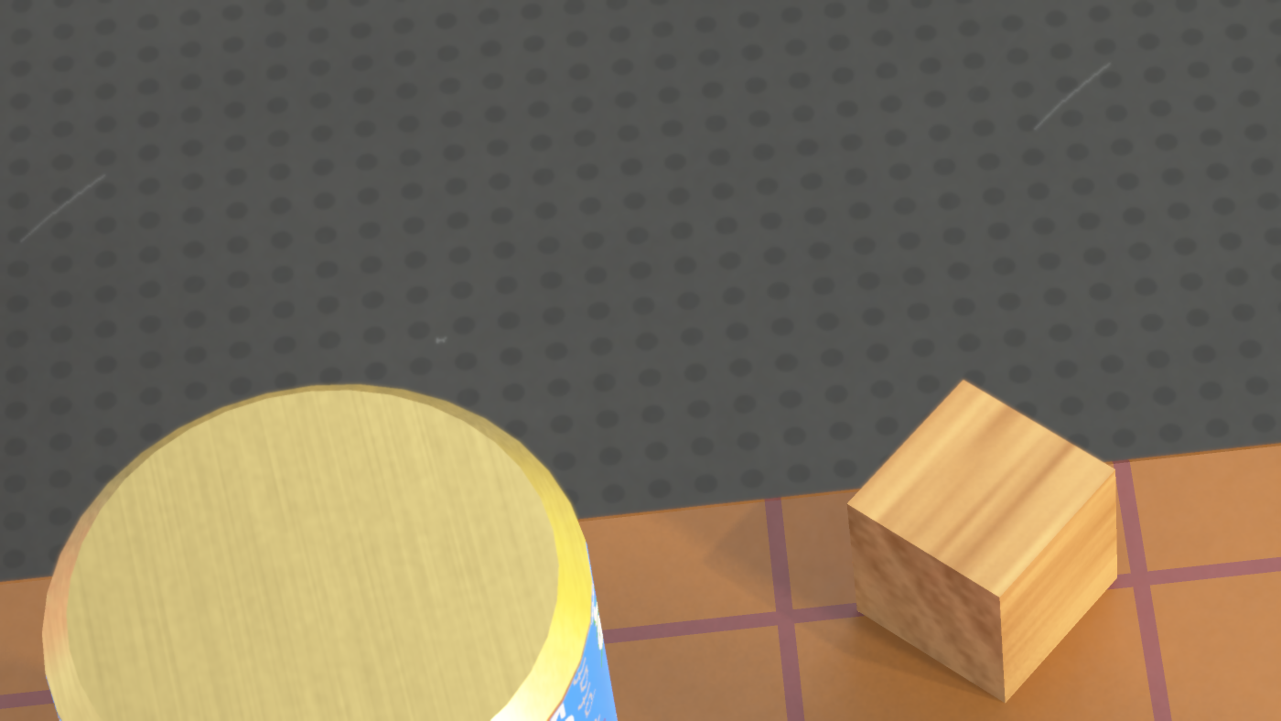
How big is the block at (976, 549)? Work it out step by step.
Physical size ≈ 4.1 cm
Edge pixels: (916, 646), (1050, 431)
Apparent size = √((1050 − 916)² + (646 − 431)²) = 253 px
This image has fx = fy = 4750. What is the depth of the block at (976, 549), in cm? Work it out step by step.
Distance from the camera = focal length × physical size ÷ apparent size = 4750 × 4.1 ÷ 253 = 77.0 cm
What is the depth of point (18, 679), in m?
0.760
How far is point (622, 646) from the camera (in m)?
0.754
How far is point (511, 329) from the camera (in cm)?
160.7
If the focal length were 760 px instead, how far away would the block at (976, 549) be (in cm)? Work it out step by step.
Distance from the camera = focal length × physical size ÷ apparent size = 760 × 4.1 ÷ 253 = 12.3 cm
